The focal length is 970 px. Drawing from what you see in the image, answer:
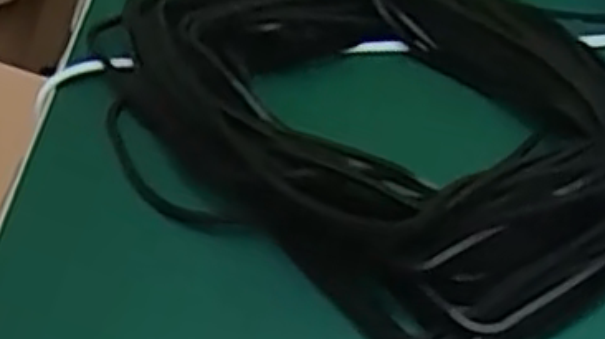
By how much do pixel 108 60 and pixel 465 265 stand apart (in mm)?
171

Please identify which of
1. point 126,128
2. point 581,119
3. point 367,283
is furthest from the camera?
point 126,128

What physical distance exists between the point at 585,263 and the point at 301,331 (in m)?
0.09

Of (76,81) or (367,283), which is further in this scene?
(76,81)

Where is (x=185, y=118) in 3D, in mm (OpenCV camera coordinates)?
(-40, -18, 347)

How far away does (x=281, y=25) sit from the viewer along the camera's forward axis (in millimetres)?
383

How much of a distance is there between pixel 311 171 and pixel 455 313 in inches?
2.64

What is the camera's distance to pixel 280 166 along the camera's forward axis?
1.054ft

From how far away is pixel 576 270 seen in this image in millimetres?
298

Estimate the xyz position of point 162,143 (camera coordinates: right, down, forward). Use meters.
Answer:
(-0.049, -0.009, 0.353)

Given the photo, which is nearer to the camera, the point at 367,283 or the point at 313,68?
the point at 367,283

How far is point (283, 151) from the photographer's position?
32.6 cm

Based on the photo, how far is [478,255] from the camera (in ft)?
0.97

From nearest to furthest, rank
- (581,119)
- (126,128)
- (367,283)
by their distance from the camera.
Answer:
(367,283) → (581,119) → (126,128)

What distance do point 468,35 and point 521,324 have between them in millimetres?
130

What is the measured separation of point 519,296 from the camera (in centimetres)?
29.4

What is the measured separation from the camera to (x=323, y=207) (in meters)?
0.30

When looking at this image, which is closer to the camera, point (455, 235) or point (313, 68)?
point (455, 235)

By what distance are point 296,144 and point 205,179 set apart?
0.03m

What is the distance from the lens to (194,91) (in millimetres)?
350

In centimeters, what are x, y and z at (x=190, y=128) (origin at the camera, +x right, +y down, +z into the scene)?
(-3.8, -1.4, 34.4)

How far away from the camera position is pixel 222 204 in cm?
33.1

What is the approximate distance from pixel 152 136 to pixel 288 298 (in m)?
0.09
